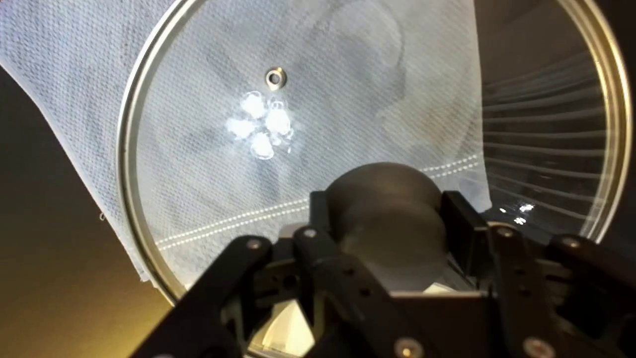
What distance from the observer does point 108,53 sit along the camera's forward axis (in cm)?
35.2

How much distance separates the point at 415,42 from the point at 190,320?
304 mm

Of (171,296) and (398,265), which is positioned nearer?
(398,265)

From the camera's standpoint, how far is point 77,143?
0.393 m

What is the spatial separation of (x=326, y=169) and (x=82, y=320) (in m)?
0.406

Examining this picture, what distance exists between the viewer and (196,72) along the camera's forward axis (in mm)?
351

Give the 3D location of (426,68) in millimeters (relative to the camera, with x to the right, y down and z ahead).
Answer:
(95, -100, 326)

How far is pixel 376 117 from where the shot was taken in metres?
0.345

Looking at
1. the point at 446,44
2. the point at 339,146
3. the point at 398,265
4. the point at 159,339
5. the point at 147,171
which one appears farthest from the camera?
the point at 147,171

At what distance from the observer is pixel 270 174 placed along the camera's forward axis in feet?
1.263

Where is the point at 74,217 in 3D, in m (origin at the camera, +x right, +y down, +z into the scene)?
(-0.292, 0.044, 0.435)

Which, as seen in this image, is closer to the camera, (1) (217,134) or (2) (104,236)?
(1) (217,134)

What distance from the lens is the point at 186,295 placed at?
0.306ft

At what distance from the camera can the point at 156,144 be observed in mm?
384

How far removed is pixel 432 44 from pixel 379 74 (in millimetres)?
51

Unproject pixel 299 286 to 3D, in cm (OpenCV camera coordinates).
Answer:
(-0.7, 3.5, 12.1)

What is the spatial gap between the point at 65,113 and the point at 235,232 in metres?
0.214

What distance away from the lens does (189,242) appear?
0.429 m

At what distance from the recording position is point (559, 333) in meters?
0.074

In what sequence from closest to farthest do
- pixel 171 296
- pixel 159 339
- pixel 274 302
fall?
pixel 159 339 → pixel 274 302 → pixel 171 296

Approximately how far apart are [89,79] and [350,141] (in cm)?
26.7

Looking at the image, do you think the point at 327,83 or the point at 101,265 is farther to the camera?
the point at 101,265

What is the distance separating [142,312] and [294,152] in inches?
12.29
